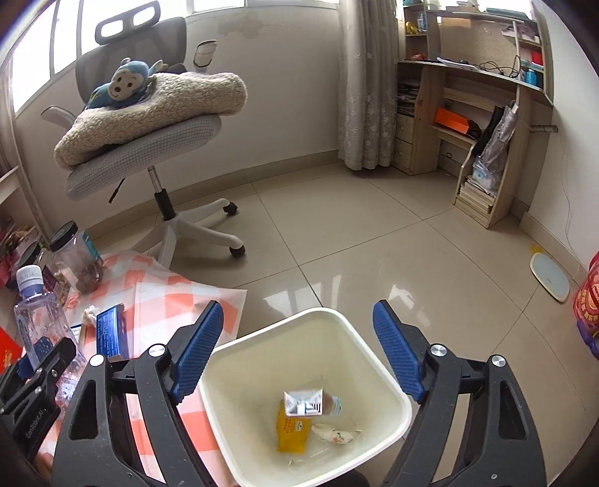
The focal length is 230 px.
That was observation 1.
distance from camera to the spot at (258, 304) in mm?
~667 mm
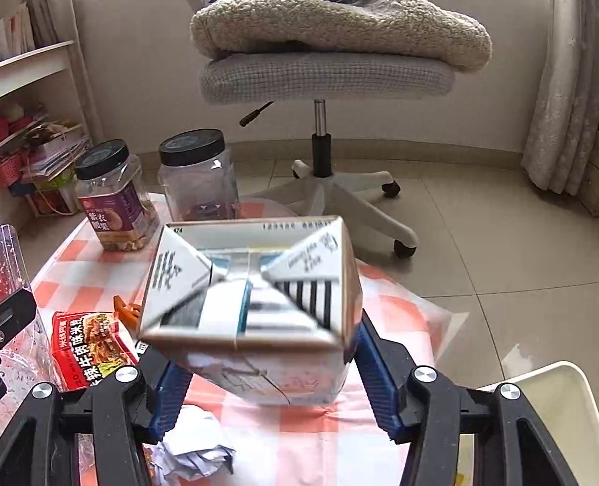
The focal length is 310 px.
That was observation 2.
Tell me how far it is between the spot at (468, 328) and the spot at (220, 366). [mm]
~692 mm
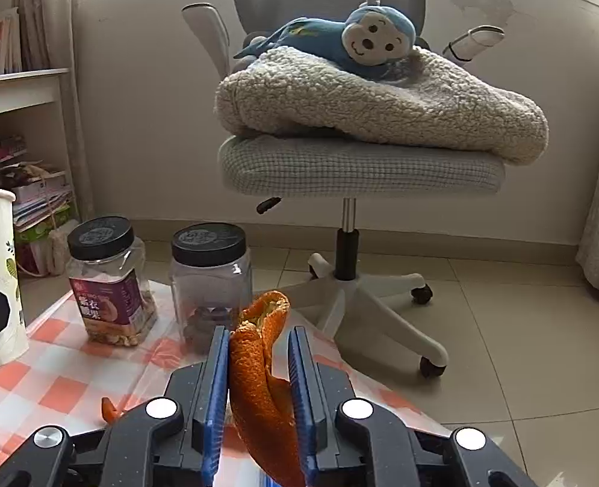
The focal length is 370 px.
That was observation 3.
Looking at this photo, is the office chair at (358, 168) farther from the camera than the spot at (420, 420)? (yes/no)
Yes
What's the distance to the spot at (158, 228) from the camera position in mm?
~1418 mm
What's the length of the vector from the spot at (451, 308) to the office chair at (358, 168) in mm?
~720 mm
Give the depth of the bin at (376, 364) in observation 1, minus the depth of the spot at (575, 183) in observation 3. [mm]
-885 mm
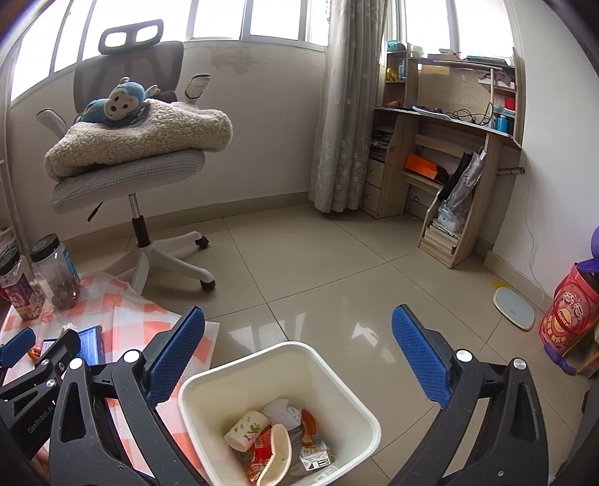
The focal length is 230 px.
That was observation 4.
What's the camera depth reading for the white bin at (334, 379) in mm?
~289 mm
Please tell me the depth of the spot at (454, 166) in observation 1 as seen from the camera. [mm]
~1252 mm
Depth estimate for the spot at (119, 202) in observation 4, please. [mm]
~1004 mm
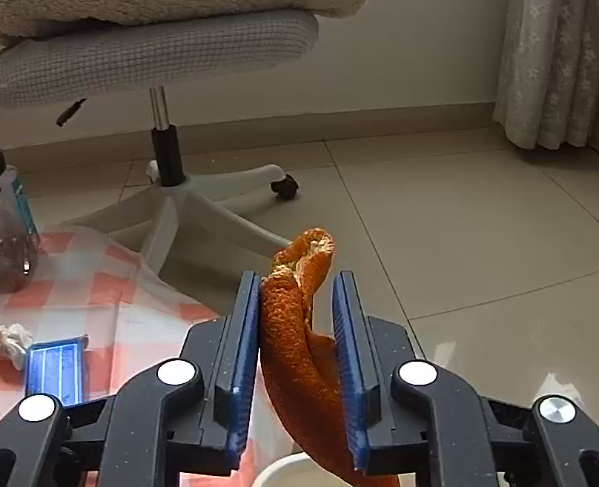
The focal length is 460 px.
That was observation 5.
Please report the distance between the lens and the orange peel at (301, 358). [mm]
~111 mm
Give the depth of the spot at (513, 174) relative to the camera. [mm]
~1187 mm
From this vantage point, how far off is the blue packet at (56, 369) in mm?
~351 mm
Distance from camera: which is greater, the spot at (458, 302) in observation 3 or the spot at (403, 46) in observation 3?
The spot at (458, 302) in observation 3
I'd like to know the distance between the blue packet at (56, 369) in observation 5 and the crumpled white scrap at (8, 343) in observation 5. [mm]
~77 mm
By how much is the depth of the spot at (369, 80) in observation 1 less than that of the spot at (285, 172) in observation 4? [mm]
501 mm
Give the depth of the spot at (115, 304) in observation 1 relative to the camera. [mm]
~350 mm
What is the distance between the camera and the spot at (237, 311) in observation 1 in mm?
~460 mm
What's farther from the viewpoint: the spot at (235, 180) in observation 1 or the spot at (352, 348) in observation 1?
The spot at (235, 180) in observation 1
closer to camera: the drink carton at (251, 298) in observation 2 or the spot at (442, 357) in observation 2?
The drink carton at (251, 298) in observation 2
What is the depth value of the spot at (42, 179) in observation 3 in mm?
~1094 mm
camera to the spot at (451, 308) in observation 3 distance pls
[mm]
~1028 mm
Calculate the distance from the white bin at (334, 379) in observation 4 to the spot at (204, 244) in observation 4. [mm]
~926 mm
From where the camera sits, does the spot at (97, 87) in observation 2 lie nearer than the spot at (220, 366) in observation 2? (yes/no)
No
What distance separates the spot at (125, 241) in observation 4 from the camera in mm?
~1047 mm
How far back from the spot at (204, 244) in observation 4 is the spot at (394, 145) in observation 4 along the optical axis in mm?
~184 mm
